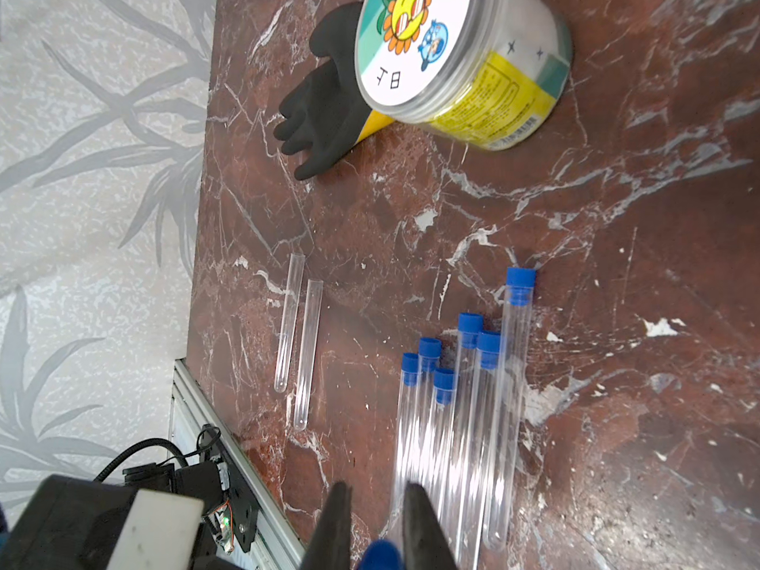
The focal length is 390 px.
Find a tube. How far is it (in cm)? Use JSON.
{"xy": [519, 276], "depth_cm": 21.8}
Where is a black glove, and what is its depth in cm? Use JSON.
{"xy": [331, 120], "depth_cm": 34.8}
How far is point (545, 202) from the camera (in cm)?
22.2
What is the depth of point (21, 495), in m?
0.685
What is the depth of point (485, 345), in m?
0.235
